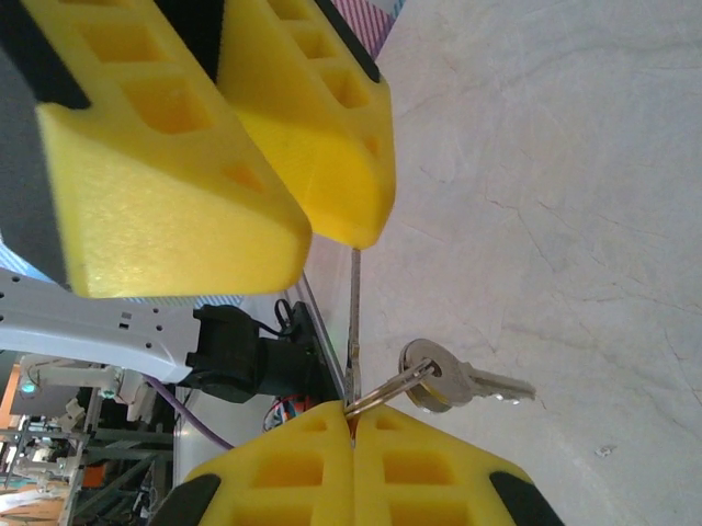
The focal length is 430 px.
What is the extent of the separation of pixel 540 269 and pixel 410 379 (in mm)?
225

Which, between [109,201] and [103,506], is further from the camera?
[103,506]

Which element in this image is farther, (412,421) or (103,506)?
(103,506)

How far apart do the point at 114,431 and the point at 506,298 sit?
11.622 ft

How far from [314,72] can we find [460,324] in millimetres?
272

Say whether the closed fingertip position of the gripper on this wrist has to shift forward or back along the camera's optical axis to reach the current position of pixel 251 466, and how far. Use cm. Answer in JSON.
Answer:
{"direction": "back", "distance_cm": 2.6}

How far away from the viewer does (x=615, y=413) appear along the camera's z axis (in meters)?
0.221

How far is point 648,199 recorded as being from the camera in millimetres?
234

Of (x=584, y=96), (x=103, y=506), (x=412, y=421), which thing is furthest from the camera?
(x=103, y=506)

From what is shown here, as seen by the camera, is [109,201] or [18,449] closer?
[109,201]

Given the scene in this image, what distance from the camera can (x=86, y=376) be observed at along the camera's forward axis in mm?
1243

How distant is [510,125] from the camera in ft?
1.106

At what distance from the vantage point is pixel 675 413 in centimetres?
19.9

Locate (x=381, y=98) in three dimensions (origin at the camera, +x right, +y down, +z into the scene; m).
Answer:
(0.008, -0.038, 0.097)

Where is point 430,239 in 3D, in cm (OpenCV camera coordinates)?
(7.6, -2.2, 38.7)

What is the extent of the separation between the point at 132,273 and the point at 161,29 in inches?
1.57

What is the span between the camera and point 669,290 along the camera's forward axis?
21.5cm

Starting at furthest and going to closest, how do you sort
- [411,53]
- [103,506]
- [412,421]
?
[103,506]
[411,53]
[412,421]

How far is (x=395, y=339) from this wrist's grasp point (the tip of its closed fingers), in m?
0.304

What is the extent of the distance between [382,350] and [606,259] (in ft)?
0.699

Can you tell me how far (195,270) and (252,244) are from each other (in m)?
0.011

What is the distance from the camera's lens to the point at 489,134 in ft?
1.166

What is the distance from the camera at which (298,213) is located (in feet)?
0.219

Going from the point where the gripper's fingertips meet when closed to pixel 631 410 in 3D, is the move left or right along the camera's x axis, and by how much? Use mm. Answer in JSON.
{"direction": "right", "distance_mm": 142}

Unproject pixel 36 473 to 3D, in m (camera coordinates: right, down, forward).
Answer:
(-2.072, 1.406, 2.864)

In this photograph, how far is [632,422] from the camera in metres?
0.213

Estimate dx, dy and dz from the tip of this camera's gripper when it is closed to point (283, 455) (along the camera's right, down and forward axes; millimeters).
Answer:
(-12, -3, -22)
